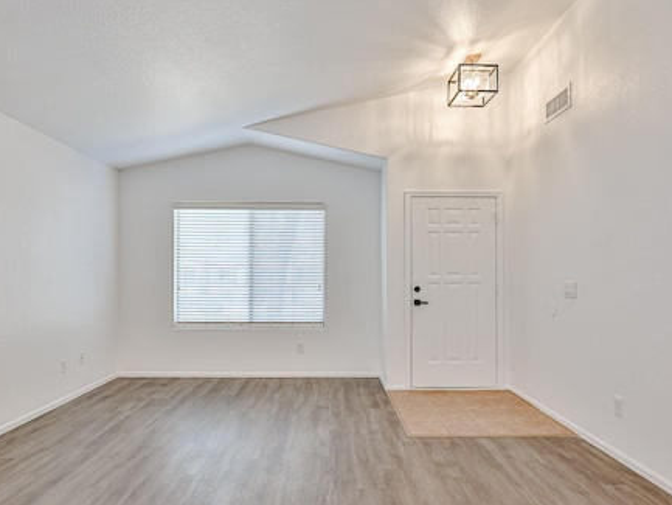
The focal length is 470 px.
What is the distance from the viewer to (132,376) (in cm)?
536

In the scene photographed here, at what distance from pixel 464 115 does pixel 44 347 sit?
14.9ft

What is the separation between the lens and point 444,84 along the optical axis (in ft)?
16.1

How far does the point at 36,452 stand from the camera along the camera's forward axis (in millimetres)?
3052

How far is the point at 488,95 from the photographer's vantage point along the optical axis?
482 centimetres

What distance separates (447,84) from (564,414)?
3.22m

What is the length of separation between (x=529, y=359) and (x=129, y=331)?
14.2 feet

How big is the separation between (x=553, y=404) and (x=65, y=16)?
4.24m

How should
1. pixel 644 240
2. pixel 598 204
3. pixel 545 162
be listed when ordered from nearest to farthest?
pixel 644 240
pixel 598 204
pixel 545 162

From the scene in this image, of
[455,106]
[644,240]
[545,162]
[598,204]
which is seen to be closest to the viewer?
[644,240]

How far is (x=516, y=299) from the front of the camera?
4711 mm

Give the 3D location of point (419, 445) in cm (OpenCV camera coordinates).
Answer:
(59, 135, 324)

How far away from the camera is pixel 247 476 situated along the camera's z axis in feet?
8.88

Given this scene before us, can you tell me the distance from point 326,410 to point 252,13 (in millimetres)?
3061

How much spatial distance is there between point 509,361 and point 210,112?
12.3 feet

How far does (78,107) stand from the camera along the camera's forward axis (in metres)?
3.60

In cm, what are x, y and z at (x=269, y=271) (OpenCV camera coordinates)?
(-79, 23, 556)

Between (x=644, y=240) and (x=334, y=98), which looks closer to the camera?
(x=644, y=240)

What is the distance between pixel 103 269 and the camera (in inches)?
201

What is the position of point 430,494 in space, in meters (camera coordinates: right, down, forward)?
(0.51, 1.30, 2.48)

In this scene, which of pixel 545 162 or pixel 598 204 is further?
pixel 545 162

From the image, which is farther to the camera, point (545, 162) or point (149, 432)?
point (545, 162)

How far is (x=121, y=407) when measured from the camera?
13.6 feet
